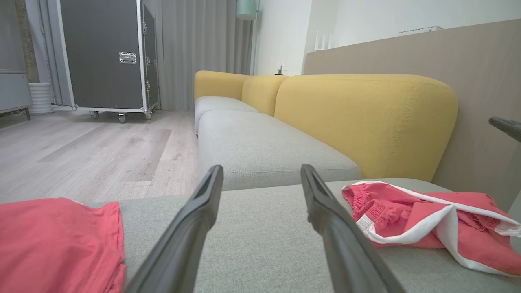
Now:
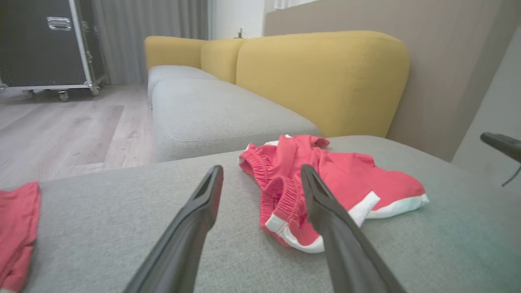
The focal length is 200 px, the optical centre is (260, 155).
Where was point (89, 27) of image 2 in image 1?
[150, 61]
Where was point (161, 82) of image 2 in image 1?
[208, 112]
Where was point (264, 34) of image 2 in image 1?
[304, 72]
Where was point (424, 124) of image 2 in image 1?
[476, 171]
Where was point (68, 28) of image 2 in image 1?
[134, 62]
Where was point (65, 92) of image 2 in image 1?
[123, 115]
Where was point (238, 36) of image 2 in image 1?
[278, 73]
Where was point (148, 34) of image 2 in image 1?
[198, 68]
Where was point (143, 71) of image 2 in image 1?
[190, 100]
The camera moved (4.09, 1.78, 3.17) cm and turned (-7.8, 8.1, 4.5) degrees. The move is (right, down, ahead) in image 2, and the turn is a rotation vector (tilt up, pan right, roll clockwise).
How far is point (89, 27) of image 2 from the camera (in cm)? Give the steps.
Match in image 1: (150, 61)
Lens distortion: too large to triangulate
Estimated depth ≈ 202.1 cm
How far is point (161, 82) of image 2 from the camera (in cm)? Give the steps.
Match in image 1: (208, 112)
Lens distortion: small
Without the rotation = (208, 112) rotated by (7.8, -8.1, -4.5) degrees = (169, 85)
Shift in x = 169 − 161 = 8 px, too small to triangulate
Estimated depth ≈ 126.1 cm
